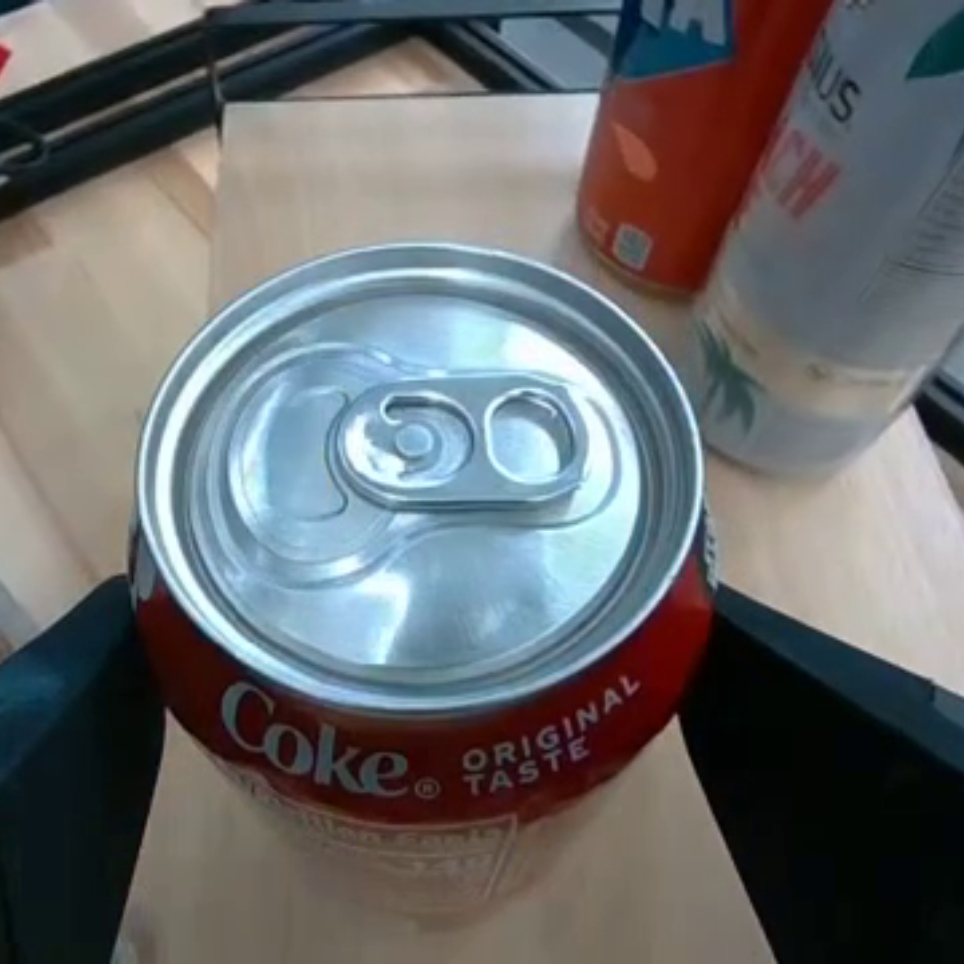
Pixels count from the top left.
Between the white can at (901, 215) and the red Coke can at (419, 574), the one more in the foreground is the red Coke can.
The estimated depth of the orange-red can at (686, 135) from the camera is two hundred eight millimetres.
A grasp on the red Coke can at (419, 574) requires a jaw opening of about sixty-two millimetres.
